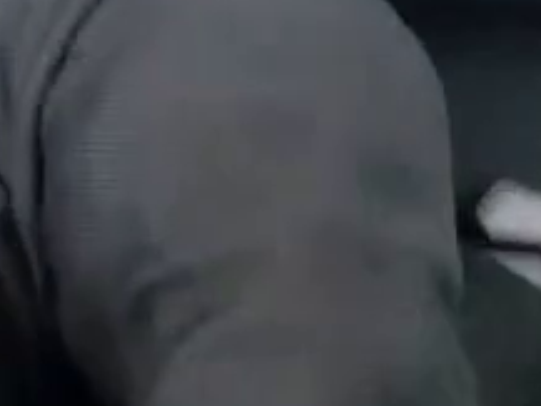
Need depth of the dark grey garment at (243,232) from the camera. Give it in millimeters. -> 76mm
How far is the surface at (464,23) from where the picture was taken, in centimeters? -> 15.7cm
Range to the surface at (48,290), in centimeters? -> 8.3cm
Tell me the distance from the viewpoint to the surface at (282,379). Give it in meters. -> 0.069m
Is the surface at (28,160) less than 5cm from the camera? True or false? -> false
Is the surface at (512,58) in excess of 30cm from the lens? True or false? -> false
